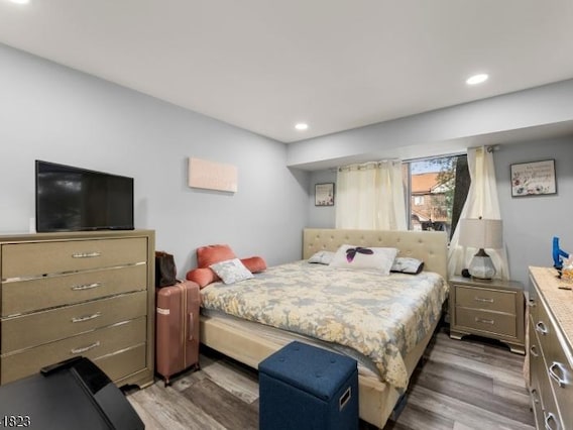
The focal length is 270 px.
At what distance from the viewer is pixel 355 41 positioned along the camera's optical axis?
1.82m

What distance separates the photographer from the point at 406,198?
3.79 m

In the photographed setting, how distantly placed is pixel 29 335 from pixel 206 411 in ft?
3.86

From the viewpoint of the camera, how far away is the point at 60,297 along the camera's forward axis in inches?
71.3

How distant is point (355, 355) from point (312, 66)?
208 centimetres

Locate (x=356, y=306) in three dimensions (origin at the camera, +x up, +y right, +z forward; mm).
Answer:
(-669, 518, 1984)

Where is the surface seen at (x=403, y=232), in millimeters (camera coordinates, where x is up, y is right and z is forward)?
(-232, 1532, 3516)

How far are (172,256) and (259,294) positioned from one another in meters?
0.83

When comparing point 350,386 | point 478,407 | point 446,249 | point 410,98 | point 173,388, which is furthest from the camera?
point 446,249

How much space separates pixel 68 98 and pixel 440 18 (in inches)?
107

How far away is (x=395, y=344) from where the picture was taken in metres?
1.61

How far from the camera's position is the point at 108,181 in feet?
7.30

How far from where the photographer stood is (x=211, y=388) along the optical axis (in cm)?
216

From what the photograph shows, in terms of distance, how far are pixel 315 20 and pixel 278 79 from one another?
0.73 m

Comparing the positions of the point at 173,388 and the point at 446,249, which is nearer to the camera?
the point at 173,388

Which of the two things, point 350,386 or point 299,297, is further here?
point 299,297

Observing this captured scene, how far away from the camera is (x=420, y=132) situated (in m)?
2.96

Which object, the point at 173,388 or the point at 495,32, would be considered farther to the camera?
the point at 173,388

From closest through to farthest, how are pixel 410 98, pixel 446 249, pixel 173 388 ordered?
pixel 173 388
pixel 410 98
pixel 446 249

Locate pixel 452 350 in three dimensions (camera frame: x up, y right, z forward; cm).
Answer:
(-134, 165, 263)

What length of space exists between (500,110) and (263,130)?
2608 millimetres

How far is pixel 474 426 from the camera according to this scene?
1658 millimetres

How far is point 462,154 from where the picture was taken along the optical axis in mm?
3367
